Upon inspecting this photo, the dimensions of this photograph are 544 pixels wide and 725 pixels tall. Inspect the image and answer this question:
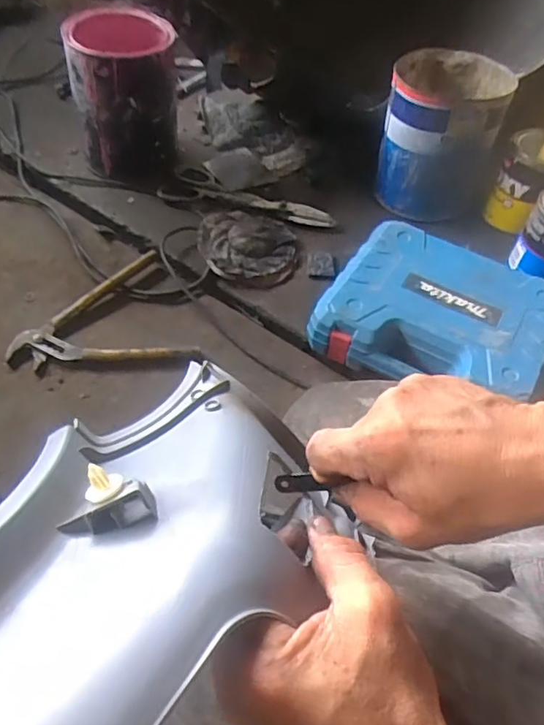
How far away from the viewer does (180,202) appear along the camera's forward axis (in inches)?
35.99

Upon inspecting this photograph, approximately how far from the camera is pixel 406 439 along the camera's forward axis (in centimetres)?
25.4

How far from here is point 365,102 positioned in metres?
0.912

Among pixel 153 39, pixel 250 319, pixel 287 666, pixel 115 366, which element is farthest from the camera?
pixel 153 39

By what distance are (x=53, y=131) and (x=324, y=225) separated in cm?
51.7

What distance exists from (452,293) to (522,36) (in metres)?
0.600

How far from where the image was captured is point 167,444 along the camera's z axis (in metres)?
0.324

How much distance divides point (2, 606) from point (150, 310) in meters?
0.585

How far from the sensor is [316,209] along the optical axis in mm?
907

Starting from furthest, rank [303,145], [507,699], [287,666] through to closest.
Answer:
1. [303,145]
2. [507,699]
3. [287,666]

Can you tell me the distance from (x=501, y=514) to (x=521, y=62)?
1036 mm

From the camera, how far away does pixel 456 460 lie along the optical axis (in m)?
0.250

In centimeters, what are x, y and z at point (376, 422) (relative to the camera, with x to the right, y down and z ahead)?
(4.8, 2.8, 26.2)

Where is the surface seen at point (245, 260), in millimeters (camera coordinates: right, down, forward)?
(-39, -148, 829)

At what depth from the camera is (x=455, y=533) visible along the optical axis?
0.261 meters

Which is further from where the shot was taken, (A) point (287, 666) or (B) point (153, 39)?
(B) point (153, 39)

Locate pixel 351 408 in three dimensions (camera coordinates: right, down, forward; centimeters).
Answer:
(7.7, 4.5, 55.4)

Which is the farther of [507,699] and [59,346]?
[59,346]

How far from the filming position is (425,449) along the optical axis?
0.253m

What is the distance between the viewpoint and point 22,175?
932 millimetres

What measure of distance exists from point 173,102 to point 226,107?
0.510 ft

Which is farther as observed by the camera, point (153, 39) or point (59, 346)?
point (153, 39)

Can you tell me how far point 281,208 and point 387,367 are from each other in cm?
35.2
